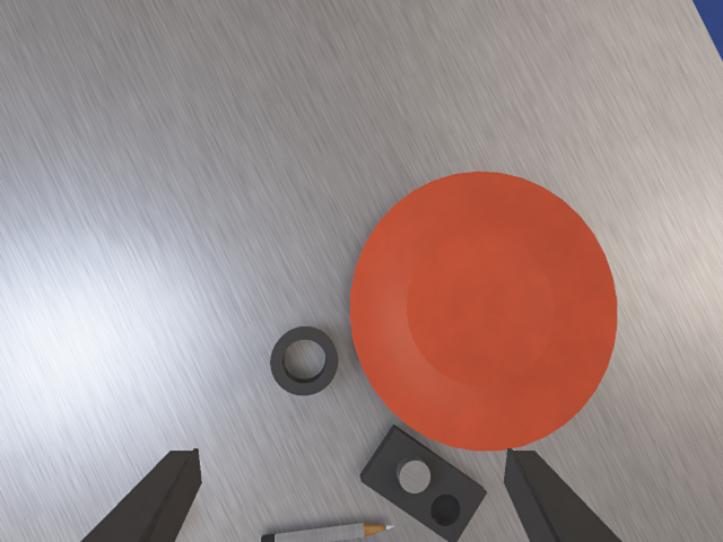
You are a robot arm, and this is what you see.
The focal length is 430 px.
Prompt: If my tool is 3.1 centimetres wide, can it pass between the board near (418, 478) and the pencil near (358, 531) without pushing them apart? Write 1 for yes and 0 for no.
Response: 0

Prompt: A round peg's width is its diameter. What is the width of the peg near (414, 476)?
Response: ~2.3 centimetres

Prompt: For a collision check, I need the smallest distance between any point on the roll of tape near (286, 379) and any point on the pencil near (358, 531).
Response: ~10.1 centimetres

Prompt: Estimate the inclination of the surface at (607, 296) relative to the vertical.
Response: ~75°

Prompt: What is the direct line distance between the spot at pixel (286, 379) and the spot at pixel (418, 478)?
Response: ~12.1 centimetres

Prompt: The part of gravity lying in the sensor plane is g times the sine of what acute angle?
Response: ~8°

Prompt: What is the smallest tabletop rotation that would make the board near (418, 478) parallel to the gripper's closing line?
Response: ~35°

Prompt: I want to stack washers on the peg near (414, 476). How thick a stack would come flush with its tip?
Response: ~1.0 centimetres

